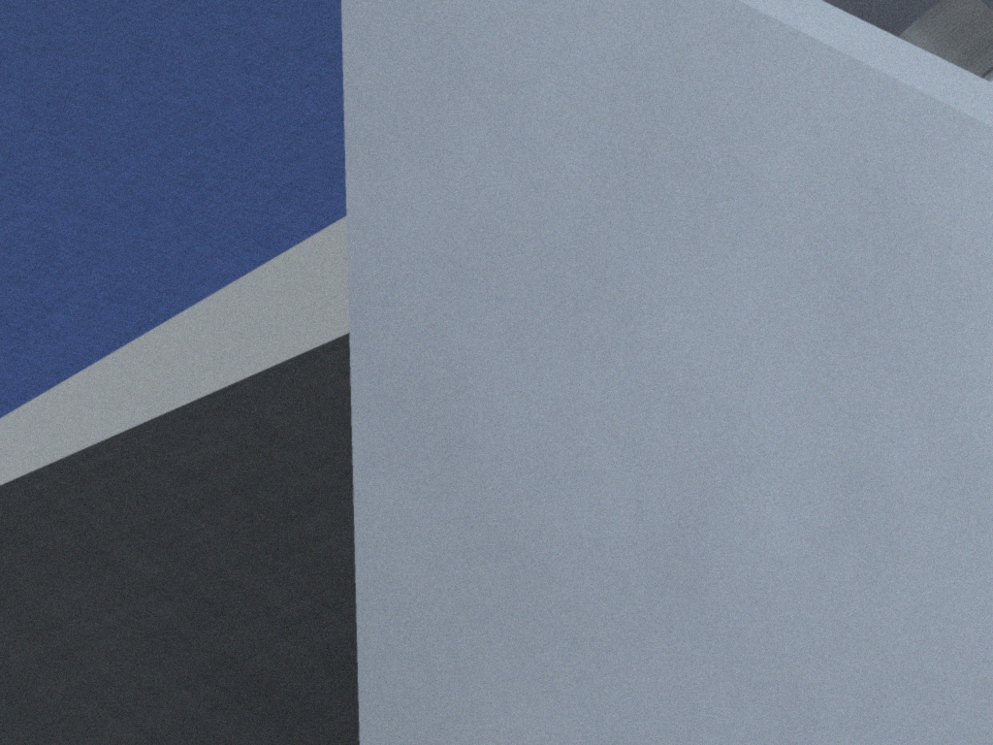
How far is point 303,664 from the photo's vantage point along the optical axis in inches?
25.03

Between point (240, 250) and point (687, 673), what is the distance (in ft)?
7.49

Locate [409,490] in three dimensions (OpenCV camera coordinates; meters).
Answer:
(-0.015, 0.020, 0.503)

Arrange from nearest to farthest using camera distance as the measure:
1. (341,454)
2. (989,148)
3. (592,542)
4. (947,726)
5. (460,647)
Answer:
(989,148)
(947,726)
(592,542)
(460,647)
(341,454)

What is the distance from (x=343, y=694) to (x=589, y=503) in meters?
0.18

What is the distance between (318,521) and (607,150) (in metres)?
0.27

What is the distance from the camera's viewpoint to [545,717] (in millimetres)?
488

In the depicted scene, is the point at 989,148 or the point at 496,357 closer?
the point at 989,148

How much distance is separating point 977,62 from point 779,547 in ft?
0.27

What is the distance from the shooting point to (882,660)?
0.41 m

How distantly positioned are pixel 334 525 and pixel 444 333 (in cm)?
21.1

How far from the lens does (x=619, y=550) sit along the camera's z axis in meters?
0.45

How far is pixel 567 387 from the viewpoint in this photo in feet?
1.48

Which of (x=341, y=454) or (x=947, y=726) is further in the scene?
(x=341, y=454)

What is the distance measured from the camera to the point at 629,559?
45.2 cm

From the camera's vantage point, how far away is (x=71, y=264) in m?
2.69

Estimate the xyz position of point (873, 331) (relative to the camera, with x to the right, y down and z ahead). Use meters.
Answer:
(0.049, -0.005, 0.386)

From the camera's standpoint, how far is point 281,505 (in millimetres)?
690

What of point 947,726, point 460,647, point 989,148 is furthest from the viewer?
point 460,647

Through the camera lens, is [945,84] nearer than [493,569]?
Yes

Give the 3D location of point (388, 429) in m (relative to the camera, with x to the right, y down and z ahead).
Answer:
(-0.018, 0.010, 0.503)

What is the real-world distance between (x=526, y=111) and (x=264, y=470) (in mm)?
278

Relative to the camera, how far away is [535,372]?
45.8 centimetres
